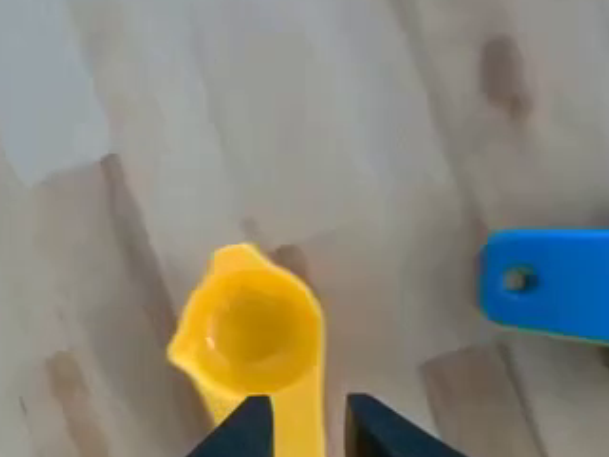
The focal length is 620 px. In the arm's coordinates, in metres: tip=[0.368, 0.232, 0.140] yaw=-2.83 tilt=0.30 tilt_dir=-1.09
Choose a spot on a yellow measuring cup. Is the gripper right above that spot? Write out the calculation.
Yellow measuring cup: at (249, 336)
Spot straight below the gripper: (300, 340)
Error right in the image ≈ -0.020 m
Error up in the image ≈ 0.001 m
Image right, in the arm's axes = (cos(yaw), sin(yaw)) = (cos(-2.83), sin(-2.83)) = (-0.952, -0.307)
Image up, in the arm's axes = (-sin(yaw), cos(yaw)) = (0.307, -0.952)
Move = error right × image right + error up × image up = -0.020 × (-0.952, -0.307) + 0.001 × (0.307, -0.952) = (0.019, 0.005) m
Goal = tip + move = (0.368, 0.232) + (0.019, 0.005) = (0.387, 0.237) m
Distance to move = √(0.019² + 0.005²) = 0.01965 m
Lined up (within 0.02 m)? 0.01965 < 0.02, so yes
